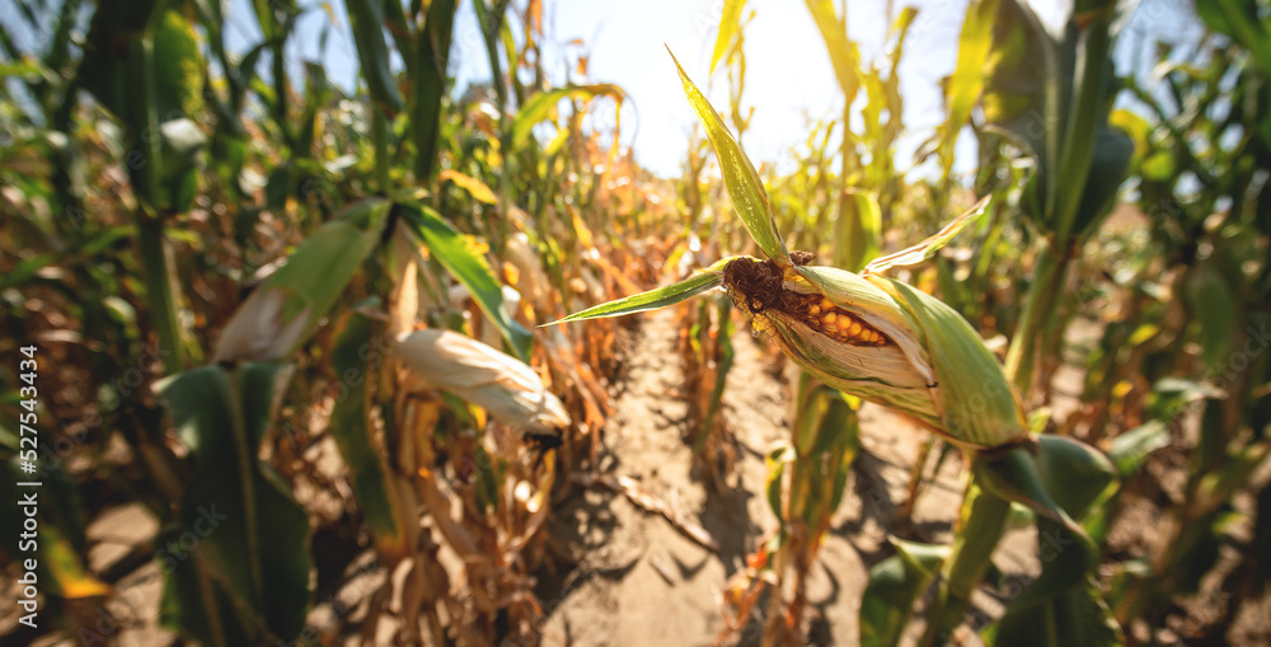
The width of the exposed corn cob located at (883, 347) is 0.072 metres.
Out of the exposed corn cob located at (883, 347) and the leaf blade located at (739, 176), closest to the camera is the leaf blade.
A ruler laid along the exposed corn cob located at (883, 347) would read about 0.210 metres.
